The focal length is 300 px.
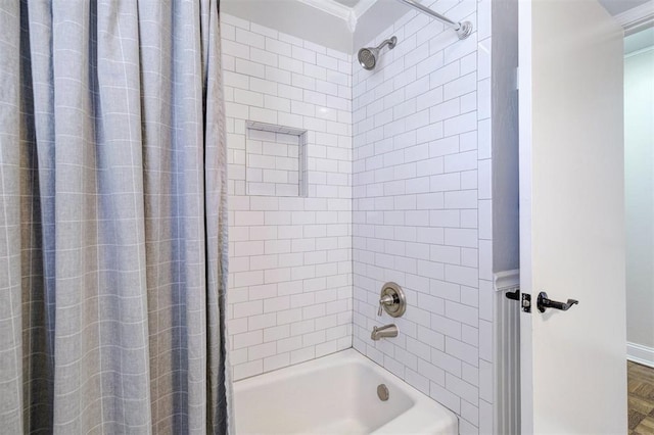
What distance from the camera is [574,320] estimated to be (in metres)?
1.13

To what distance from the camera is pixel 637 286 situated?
98.1 inches

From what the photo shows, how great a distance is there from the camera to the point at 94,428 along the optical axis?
0.73m

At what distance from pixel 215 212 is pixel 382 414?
1402 millimetres

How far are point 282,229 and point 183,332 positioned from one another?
2.82 ft

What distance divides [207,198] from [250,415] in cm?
121

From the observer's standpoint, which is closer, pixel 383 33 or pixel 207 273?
pixel 207 273

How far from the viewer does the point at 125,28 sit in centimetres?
74

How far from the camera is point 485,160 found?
45.3 inches

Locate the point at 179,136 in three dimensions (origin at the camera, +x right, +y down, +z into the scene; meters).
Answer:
(-0.42, -0.23, 0.84)

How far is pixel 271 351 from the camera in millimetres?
1638

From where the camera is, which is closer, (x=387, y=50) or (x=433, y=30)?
(x=433, y=30)

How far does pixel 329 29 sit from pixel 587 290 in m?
1.80

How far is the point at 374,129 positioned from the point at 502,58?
0.68 m

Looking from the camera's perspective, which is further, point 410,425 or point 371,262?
point 371,262

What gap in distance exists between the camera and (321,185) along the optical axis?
177 centimetres

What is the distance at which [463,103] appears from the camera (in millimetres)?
1228

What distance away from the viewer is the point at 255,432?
4.85 ft

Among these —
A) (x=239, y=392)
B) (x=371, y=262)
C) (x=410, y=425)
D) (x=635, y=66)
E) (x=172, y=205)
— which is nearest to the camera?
(x=172, y=205)

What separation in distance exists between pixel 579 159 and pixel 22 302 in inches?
71.5

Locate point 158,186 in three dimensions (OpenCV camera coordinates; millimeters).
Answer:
(-455, -84, 805)

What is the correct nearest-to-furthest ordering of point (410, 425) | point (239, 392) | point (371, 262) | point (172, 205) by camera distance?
point (172, 205) < point (410, 425) < point (239, 392) < point (371, 262)

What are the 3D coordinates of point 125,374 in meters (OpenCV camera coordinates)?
(-0.50, 0.39, 0.74)
